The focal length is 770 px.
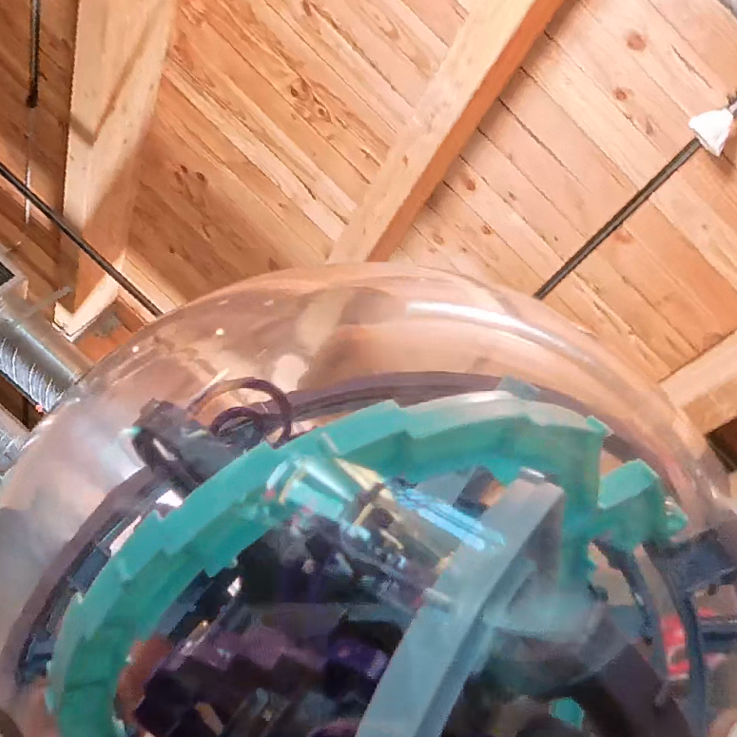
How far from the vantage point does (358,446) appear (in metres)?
0.117

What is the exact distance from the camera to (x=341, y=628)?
0.351ft

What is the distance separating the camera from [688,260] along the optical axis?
2678 millimetres

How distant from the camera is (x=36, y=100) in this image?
13.948 ft

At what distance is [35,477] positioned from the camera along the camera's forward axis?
0.439 feet

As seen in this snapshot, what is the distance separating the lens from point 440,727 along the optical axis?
9.8 centimetres

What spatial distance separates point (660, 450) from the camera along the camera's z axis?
0.134 metres
